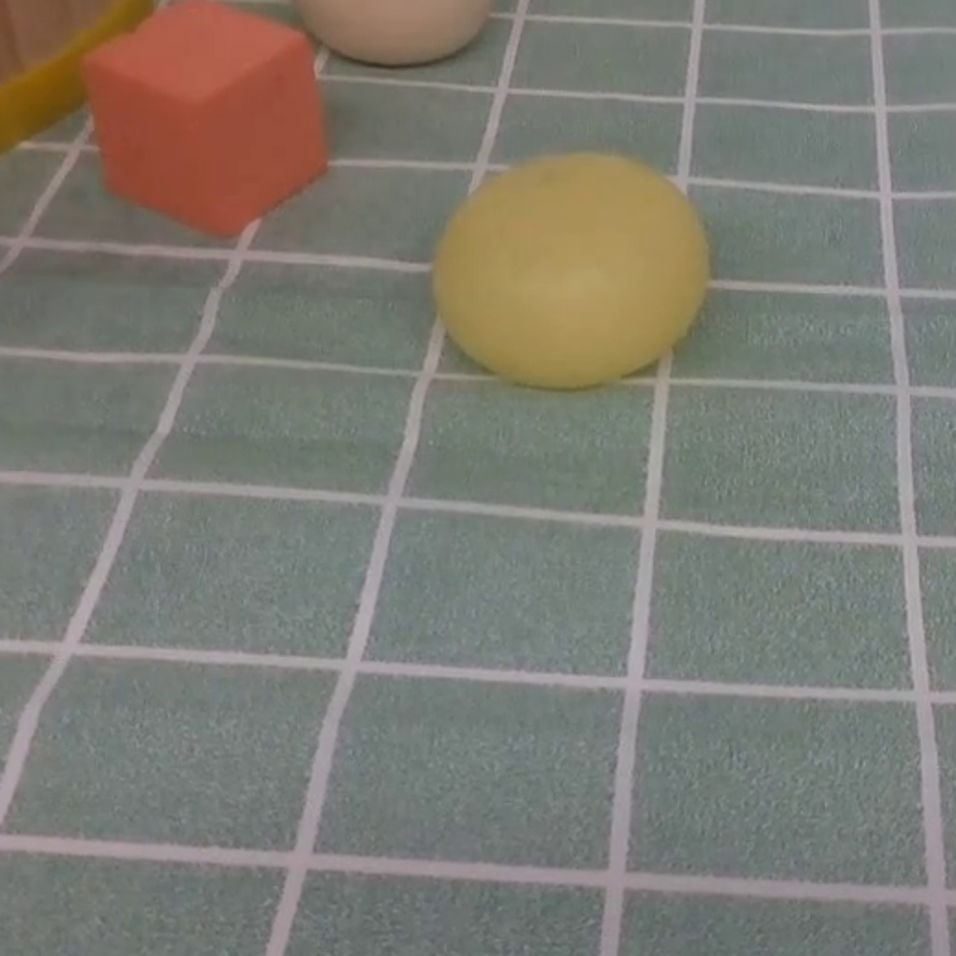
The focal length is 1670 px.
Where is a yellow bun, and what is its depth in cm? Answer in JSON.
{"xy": [569, 270], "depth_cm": 29.6}
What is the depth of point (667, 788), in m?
0.245
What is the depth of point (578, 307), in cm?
29.7
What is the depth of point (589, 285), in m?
0.297
